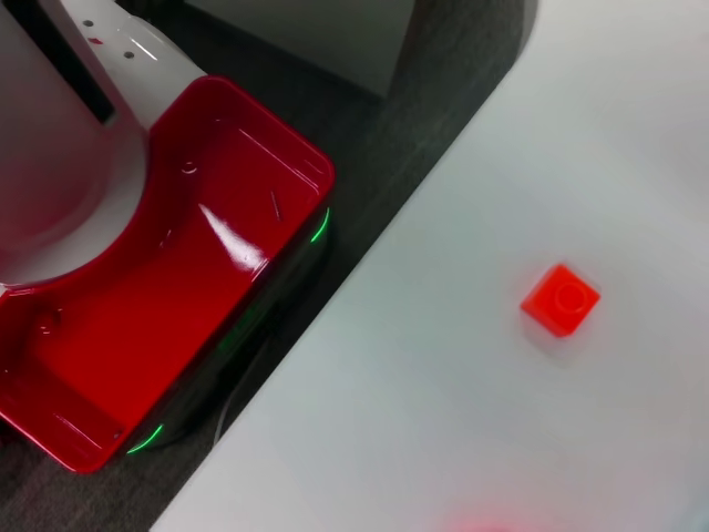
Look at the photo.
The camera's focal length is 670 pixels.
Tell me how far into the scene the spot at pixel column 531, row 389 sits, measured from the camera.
19.5 centimeters
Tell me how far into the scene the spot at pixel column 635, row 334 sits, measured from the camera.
20.0 centimeters
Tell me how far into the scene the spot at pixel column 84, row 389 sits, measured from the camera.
69.9 centimeters
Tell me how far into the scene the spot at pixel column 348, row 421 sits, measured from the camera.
19.1 centimeters
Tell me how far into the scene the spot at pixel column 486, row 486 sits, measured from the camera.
19.0 centimeters
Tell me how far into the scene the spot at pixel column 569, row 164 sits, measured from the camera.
20.8 centimeters
